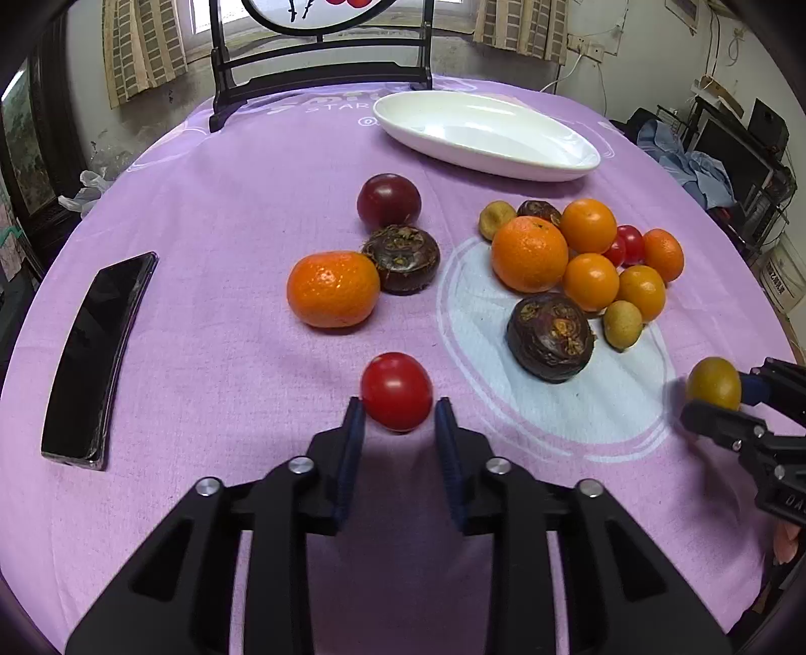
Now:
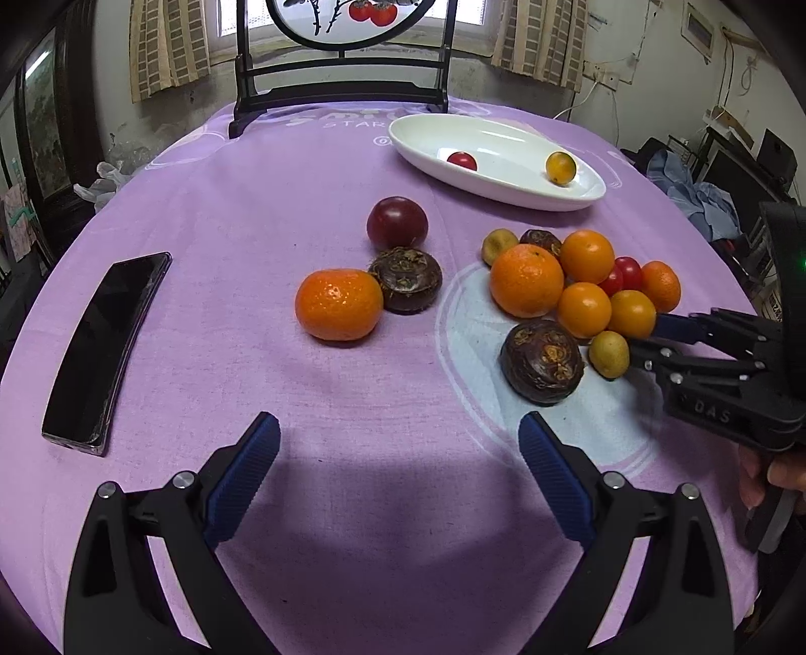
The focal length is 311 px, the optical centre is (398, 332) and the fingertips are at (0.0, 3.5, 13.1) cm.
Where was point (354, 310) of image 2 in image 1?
[350, 294]
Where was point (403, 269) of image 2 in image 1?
[398, 248]
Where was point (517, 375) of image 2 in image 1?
[526, 352]
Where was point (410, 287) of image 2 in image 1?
[407, 266]
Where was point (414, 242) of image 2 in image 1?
[408, 219]
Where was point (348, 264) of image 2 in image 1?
[341, 246]
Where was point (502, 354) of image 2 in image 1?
[509, 331]
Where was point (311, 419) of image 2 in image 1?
[313, 414]
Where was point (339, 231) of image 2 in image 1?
[329, 213]
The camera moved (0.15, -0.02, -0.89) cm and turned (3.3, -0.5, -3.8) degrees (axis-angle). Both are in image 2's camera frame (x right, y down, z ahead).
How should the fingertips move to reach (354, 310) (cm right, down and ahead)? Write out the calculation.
Match in image 1: (350, 294)
Lens distortion: small
Without the rotation = (350, 294) rotated by (-3.3, 0.5, 3.8) degrees = (355, 309)
Shift in x = 355 - 354 = 1 px, too small to triangulate
Depth ~ 13.9 cm
Right of the camera = (x - centre x) * depth / focal length = (354 - 398) * 13.9 / 311 = -2.0 cm
Down from the camera = (y - centre y) * depth / focal length = (310 - 332) * 13.9 / 311 = -1.0 cm
Offset = (right, down, depth) - fingertips = (-2.0, -1.0, 13.9) - (0.0, 3.5, 13.1) = (-2.0, -4.5, 0.8) cm
Would closing now pinch that exact spot? no
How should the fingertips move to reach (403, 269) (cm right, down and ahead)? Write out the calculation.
Match in image 1: (398, 248)
Lens distortion: small
Without the rotation = (398, 248) rotated by (-3.3, 0.5, 3.8) degrees = (406, 267)
Shift in x = 406 - 403 = 3 px, too small to triangulate
Depth ~ 16.8 cm
Right of the camera = (x - centre x) * depth / focal length = (403 - 398) * 16.8 / 311 = 0.3 cm
Down from the camera = (y - centre y) * depth / focal length = (269 - 332) * 16.8 / 311 = -3.4 cm
Offset = (right, down, depth) - fingertips = (0.3, -3.4, 16.8) - (0.0, 3.5, 13.1) = (0.3, -6.9, 3.7) cm
Would closing now pinch that exact spot? no
